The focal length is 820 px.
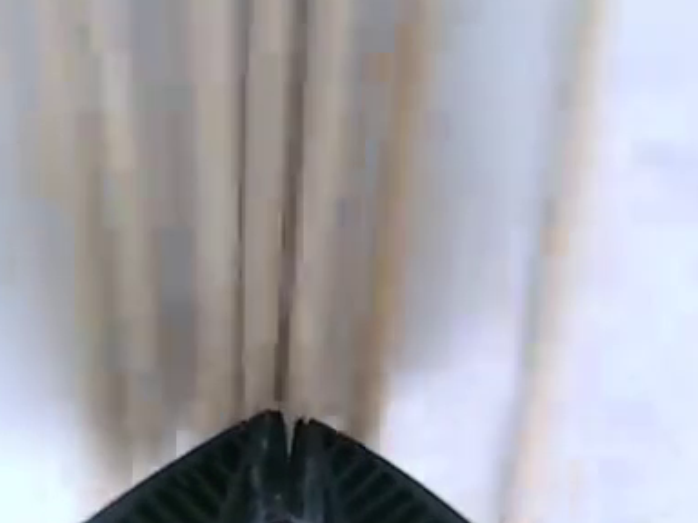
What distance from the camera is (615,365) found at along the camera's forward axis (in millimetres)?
143

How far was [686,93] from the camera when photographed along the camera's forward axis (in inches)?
5.38

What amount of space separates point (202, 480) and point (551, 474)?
67 millimetres

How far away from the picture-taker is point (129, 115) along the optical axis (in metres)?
0.120

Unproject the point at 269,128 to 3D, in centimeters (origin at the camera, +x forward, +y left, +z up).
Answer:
(12.3, 1.2, 2.0)

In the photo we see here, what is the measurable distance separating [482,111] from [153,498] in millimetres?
75

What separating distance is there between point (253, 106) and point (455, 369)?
55 millimetres

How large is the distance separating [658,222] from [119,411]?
9.6cm

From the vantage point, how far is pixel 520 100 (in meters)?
0.129

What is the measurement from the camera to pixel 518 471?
0.145 m

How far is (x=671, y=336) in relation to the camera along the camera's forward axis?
0.477ft

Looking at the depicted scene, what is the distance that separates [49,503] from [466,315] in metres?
0.076

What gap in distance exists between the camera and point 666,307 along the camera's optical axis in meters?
0.145

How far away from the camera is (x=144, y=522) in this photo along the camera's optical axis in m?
0.103

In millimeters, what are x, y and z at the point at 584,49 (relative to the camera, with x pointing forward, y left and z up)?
(129, -36, 32)

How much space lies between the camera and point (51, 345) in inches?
5.02

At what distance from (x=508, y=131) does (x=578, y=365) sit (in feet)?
0.140

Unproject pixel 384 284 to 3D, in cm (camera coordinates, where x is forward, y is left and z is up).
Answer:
(13.2, -0.6, -0.4)
